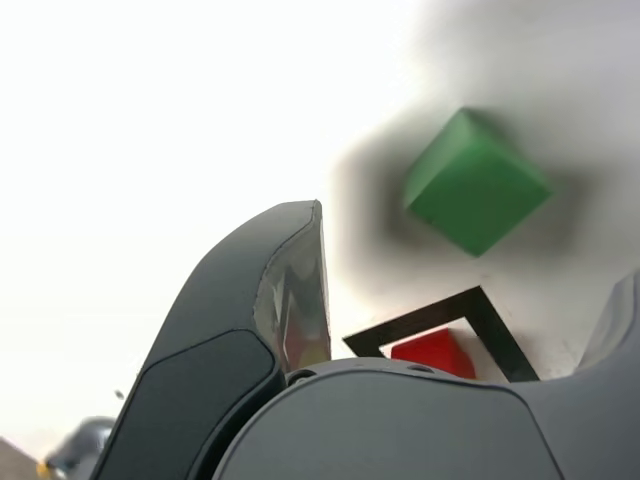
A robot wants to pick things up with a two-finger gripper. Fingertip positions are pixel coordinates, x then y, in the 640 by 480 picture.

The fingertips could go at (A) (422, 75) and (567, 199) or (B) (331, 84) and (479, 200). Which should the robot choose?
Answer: A

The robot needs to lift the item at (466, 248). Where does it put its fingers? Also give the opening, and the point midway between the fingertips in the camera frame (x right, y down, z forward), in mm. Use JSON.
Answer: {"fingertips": [[412, 242], [530, 78]], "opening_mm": 90, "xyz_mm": [68, -32, 180]}

